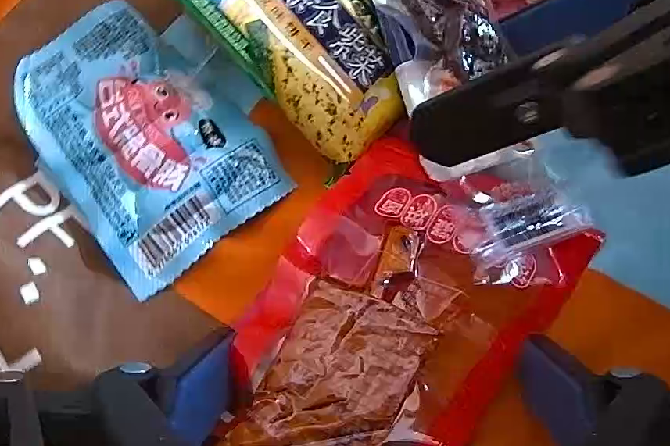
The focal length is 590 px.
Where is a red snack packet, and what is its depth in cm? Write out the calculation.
Position in the image: (377, 344)
Endpoints: (274, 273), (485, 407)
Size in the image = sqrt((485 - 274)^2 + (407 - 273)^2) = 250 px
Physical size ≈ 6.4 cm
Depth = focal length * physical size / size in the image = 590 * 6.4 / 250 = 15.1 cm
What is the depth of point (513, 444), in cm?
13.5
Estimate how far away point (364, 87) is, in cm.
18.8
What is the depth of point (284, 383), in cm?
13.0
